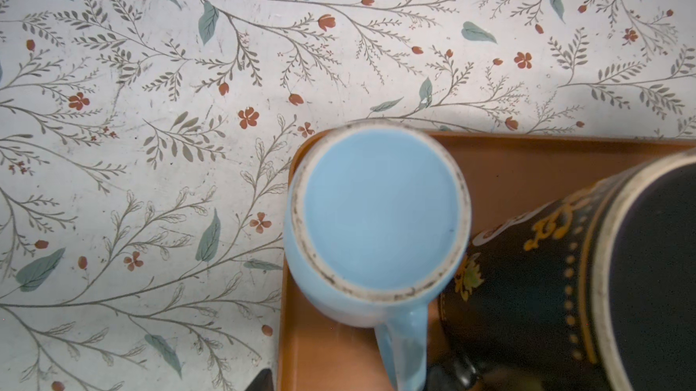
Query: If the black mug @ column 585, row 295 were pushed sideways toward the image's nearest edge, would it go right or left?
Result: right
Query: Treating the picture as a map oriented with south at the top, which is further south: the light blue mug @ column 377, row 221 or the black mug @ column 585, row 295?
Result: the light blue mug
Query: A point one quarter of the way from the black mug @ column 585, row 295 toward the light blue mug @ column 377, row 221 lies on which side of the black mug @ column 585, row 295, left or right?
Result: left
